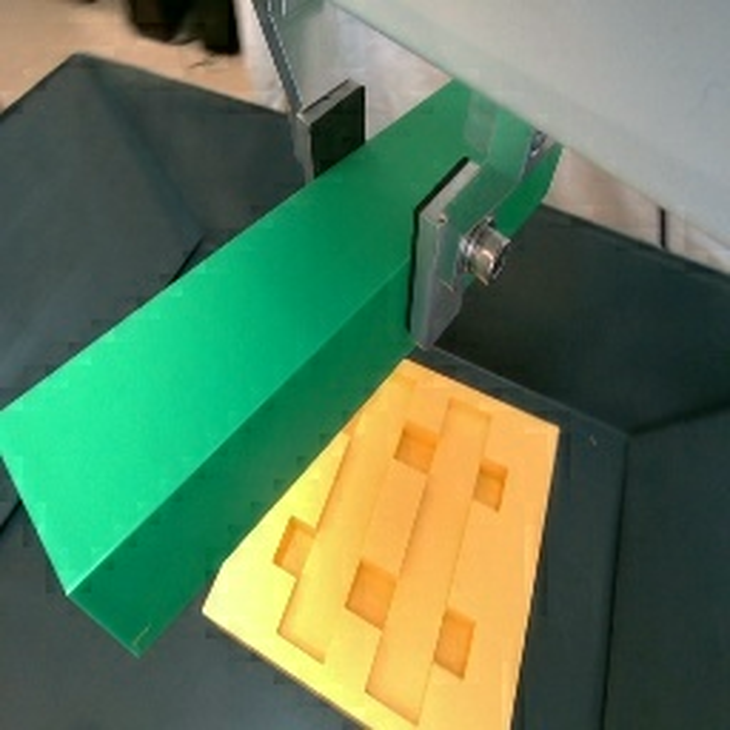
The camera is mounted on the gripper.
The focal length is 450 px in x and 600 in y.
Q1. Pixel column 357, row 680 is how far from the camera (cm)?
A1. About 31.6 cm

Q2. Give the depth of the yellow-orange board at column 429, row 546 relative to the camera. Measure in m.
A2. About 0.365 m

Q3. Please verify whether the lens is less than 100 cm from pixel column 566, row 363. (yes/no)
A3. Yes

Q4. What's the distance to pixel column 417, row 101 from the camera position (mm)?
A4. About 496 mm

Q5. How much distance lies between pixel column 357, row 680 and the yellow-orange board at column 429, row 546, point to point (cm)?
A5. About 9.6 cm

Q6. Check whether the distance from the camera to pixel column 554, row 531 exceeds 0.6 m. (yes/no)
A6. No

